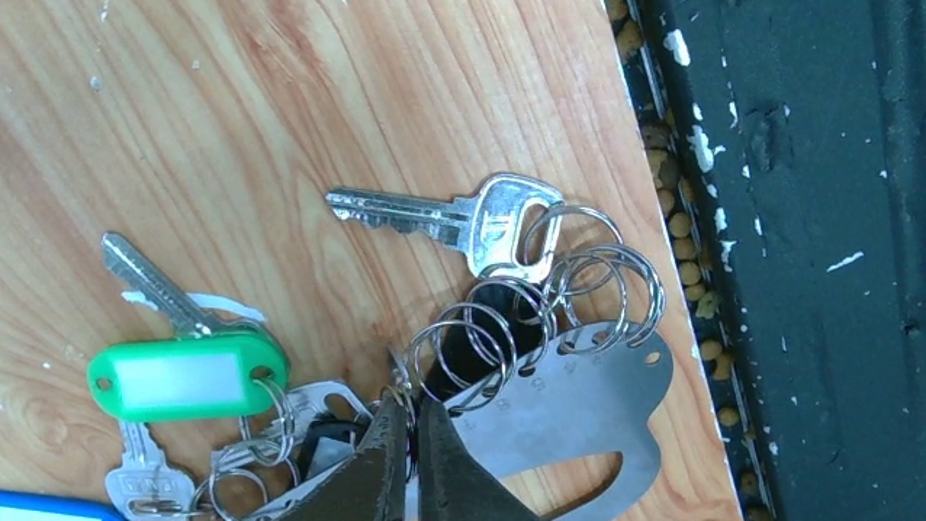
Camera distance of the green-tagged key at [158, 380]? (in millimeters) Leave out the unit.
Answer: 155
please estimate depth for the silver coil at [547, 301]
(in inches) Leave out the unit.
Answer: 6.0
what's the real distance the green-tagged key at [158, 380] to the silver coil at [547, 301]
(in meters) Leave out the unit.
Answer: 0.097
